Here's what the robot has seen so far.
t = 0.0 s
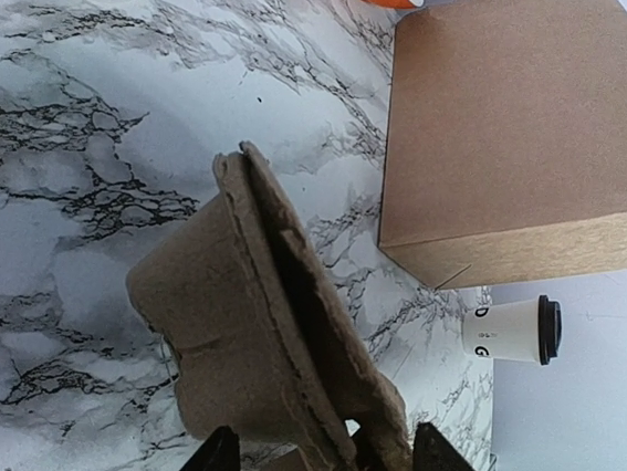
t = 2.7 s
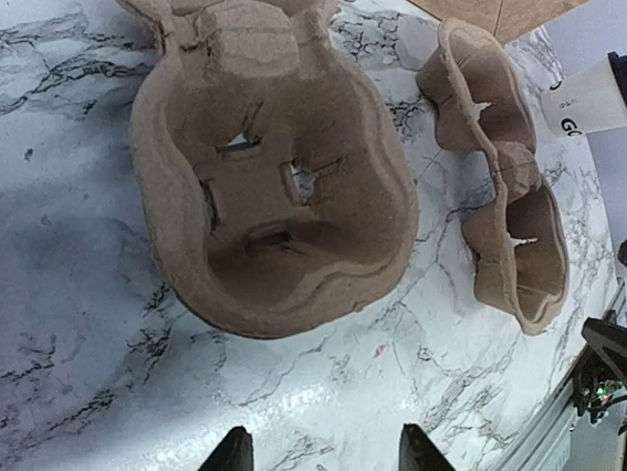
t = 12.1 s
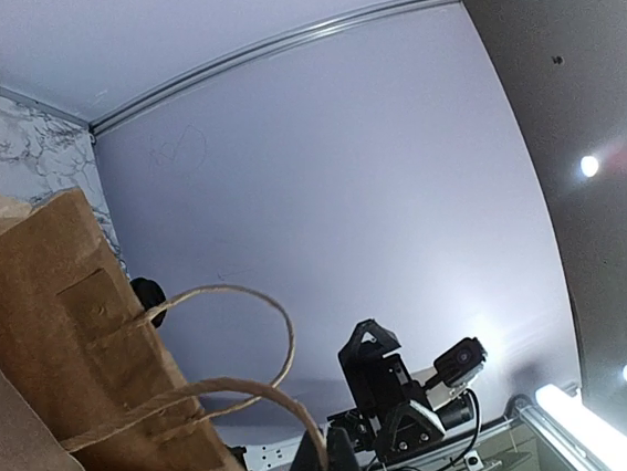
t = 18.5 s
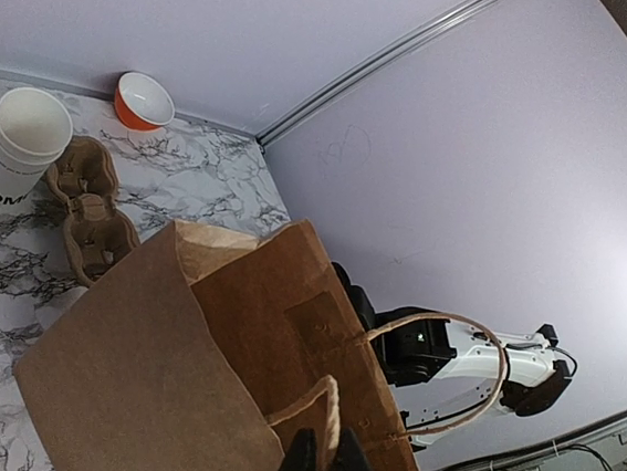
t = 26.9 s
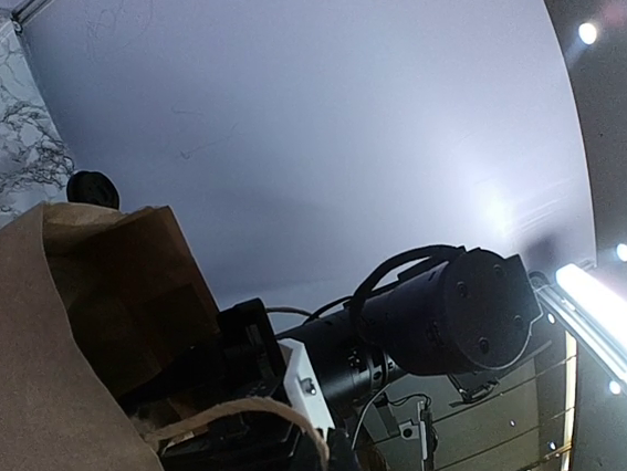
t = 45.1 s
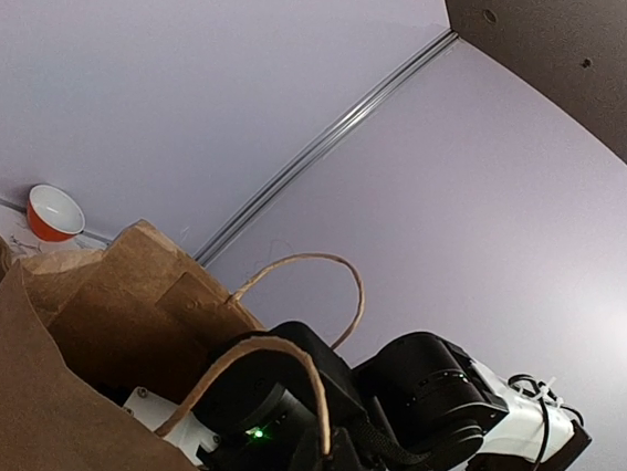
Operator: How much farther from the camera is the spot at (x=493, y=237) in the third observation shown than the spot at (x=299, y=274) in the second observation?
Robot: 640 mm
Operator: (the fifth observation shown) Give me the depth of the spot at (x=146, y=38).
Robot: around 563 mm
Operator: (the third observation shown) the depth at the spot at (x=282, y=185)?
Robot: around 790 mm
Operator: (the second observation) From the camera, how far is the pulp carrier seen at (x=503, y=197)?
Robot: around 198 mm
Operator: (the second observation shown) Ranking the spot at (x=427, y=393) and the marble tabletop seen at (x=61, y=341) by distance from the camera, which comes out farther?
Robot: the spot at (x=427, y=393)
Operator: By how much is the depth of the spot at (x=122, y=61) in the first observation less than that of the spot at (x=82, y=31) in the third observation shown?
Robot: 329 mm
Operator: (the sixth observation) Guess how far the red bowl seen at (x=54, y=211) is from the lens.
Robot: around 560 mm
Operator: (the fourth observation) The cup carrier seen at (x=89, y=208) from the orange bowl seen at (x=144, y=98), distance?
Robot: around 289 mm
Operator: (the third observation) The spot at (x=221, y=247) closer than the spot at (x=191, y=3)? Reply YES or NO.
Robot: NO
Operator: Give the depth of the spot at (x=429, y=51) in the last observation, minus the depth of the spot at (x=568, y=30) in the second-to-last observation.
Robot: -661 mm
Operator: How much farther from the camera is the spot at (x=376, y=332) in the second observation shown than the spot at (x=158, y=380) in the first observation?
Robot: 47 mm
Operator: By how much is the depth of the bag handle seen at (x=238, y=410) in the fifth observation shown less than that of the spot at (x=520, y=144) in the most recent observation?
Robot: 622 mm
